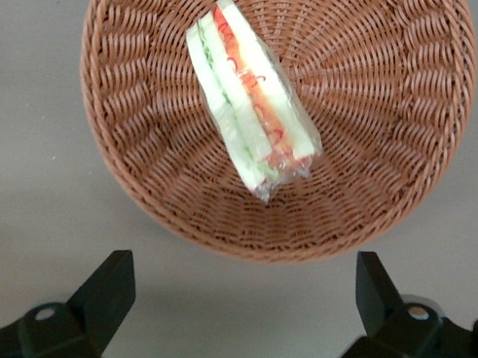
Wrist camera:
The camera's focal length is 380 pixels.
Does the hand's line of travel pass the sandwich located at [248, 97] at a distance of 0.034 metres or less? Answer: no
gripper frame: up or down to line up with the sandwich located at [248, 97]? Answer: It's up in the gripper's frame.
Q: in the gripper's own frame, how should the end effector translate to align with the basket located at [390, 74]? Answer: Move 0.109 metres right and 0.078 metres up.
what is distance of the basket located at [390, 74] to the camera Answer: It's roughly 0.316 metres from the lens.
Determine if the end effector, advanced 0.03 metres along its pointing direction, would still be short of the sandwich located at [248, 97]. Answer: yes
